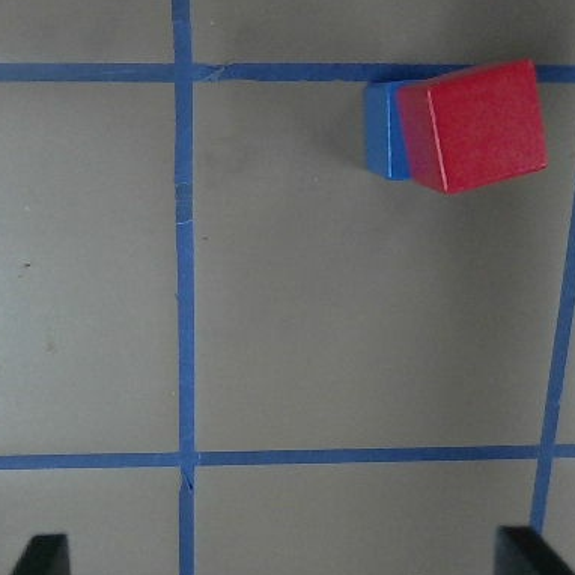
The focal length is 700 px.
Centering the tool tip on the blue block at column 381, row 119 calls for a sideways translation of 2.6 inches to the right.
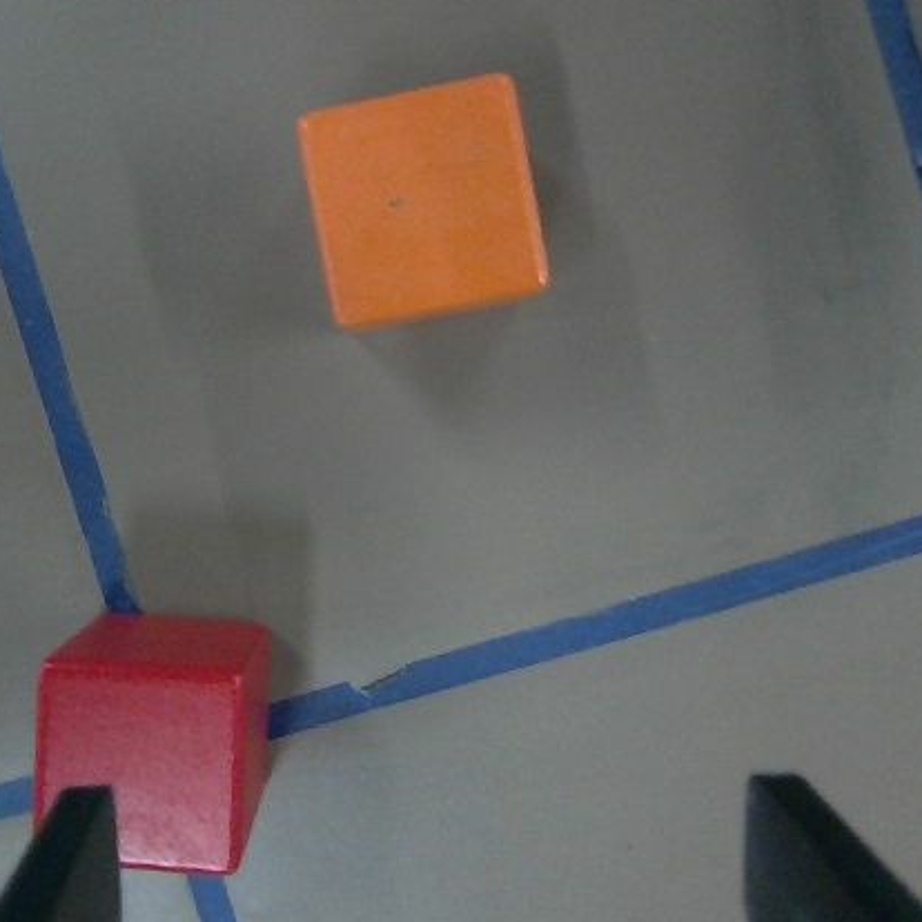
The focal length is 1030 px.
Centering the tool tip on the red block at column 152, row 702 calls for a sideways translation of 2.3 inches to the left.
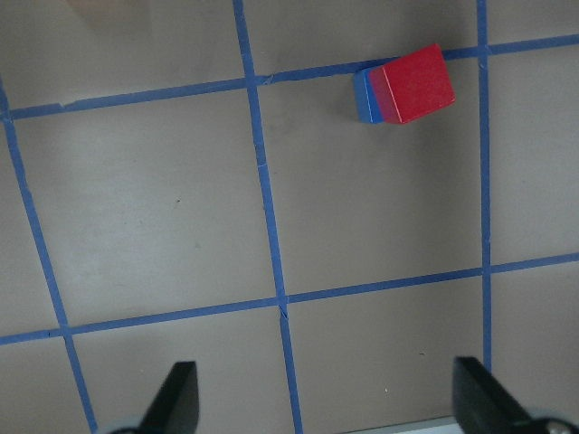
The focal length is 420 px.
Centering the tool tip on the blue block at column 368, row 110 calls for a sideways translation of 2.3 inches to the right.
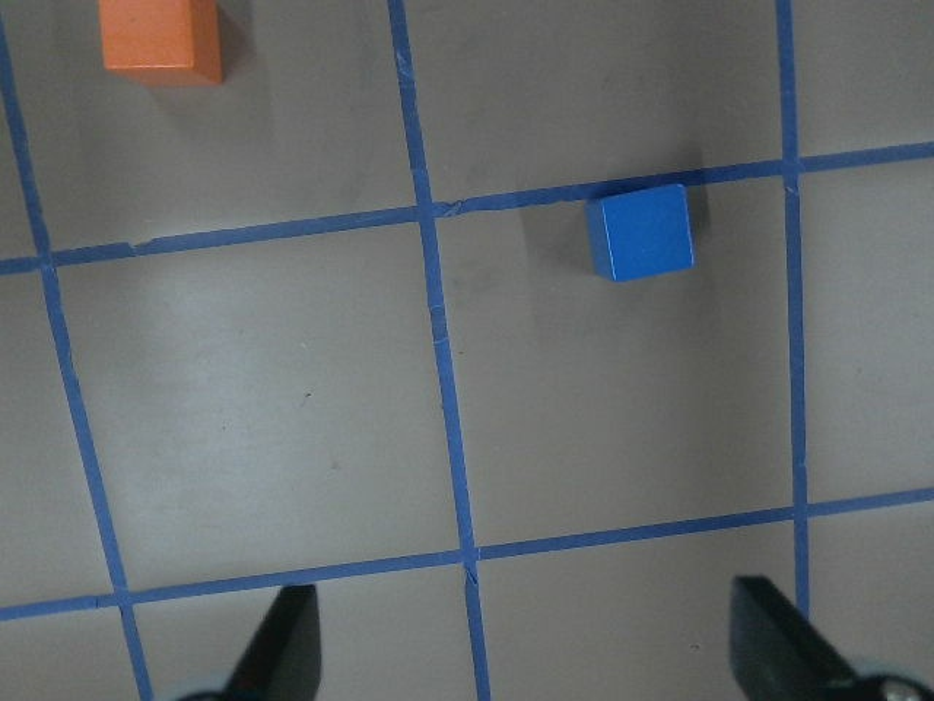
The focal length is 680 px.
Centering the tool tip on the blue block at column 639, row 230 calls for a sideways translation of 3.3 inches to the right.
